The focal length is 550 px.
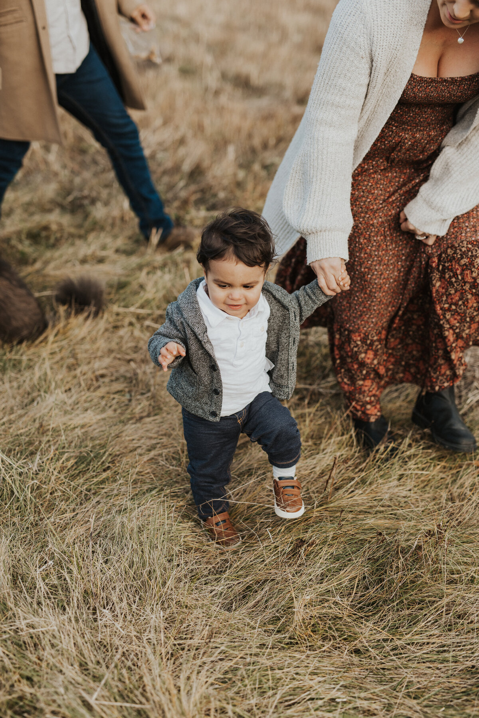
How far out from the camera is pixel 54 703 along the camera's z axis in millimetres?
1284

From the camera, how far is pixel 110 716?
4.12ft

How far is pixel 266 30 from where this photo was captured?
25.9ft

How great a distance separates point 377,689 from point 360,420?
43.8 inches

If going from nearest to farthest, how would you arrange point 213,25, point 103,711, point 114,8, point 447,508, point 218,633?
1. point 103,711
2. point 218,633
3. point 447,508
4. point 114,8
5. point 213,25

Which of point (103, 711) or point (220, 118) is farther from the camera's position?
point (220, 118)

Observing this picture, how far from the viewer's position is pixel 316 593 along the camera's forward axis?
164 cm

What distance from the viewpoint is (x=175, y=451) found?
221 cm

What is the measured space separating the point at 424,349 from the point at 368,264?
1.65ft

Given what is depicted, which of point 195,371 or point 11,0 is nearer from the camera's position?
point 195,371

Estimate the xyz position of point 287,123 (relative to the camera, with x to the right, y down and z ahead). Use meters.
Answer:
(0.45, -2.21, 5.18)

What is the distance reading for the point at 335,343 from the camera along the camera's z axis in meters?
2.21

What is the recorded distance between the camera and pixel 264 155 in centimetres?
467

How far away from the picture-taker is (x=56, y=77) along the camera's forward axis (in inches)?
107

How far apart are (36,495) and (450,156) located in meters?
1.82

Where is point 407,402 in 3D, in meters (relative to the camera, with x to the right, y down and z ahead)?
(0.79, 0.21, 2.62)

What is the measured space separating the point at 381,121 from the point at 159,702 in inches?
69.0

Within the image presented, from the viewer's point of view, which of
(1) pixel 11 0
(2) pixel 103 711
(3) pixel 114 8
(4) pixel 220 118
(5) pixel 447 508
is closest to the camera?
(2) pixel 103 711

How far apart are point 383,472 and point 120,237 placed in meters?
2.40

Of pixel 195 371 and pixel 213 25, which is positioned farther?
pixel 213 25

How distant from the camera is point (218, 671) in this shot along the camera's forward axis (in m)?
1.40

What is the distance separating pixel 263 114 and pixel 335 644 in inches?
194

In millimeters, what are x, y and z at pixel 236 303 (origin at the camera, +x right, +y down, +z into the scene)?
(-10, -155, 1556)
